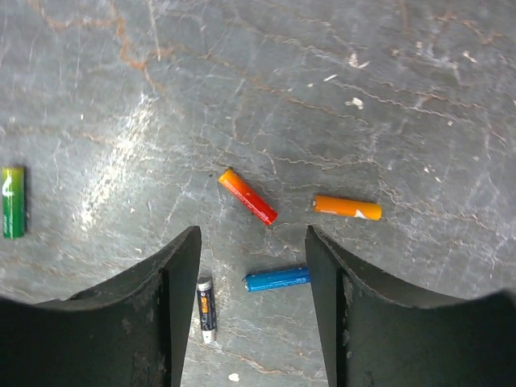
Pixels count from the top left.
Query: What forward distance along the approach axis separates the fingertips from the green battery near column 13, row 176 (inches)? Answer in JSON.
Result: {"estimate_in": 1.7}
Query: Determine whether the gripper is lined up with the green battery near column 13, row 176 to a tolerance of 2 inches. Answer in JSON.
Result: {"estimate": false}
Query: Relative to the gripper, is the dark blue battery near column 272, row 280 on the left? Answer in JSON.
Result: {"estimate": false}
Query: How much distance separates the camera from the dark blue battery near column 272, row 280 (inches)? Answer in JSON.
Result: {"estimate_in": 7.9}
